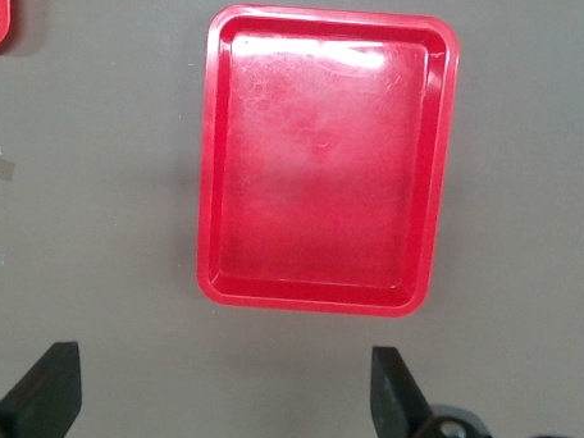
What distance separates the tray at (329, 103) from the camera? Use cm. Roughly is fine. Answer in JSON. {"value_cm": 55}
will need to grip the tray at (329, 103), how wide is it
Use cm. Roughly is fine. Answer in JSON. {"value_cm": 26}
